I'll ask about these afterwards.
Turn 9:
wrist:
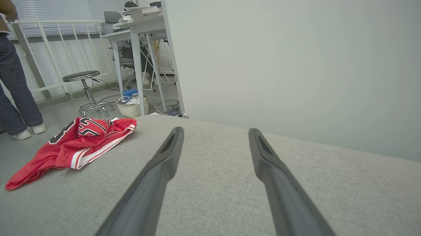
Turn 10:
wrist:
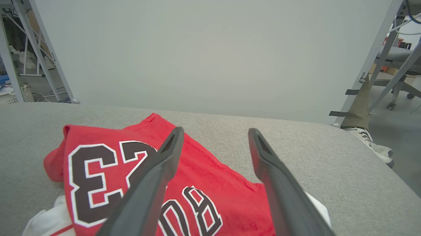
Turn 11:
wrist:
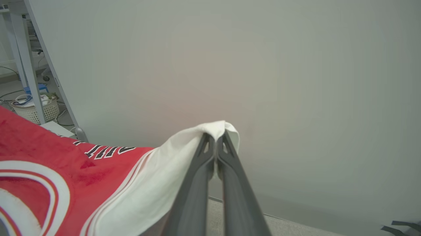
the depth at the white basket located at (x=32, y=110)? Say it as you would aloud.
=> ninety-three centimetres
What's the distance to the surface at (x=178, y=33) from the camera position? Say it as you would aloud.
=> thirty-four centimetres
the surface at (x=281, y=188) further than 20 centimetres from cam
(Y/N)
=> Y
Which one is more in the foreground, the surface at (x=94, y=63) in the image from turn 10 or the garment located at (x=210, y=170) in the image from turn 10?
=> the garment located at (x=210, y=170) in the image from turn 10
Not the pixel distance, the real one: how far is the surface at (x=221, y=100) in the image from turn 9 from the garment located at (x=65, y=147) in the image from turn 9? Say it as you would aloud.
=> fifty-six centimetres
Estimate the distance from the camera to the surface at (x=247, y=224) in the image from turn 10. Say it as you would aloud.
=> seventeen centimetres
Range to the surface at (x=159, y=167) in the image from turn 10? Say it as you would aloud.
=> seven centimetres
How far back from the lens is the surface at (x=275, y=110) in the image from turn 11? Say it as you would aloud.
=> thirty-six centimetres
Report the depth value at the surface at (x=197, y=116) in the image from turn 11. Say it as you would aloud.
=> forty-three centimetres
